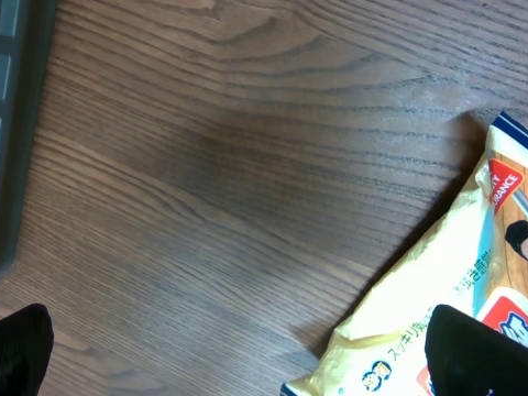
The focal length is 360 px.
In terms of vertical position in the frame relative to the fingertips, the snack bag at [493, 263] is further up.
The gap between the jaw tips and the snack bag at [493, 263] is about 16.0 cm.
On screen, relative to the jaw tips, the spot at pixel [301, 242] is higher.
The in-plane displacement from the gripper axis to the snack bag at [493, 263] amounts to 13.5 cm right and 3.7 cm down.
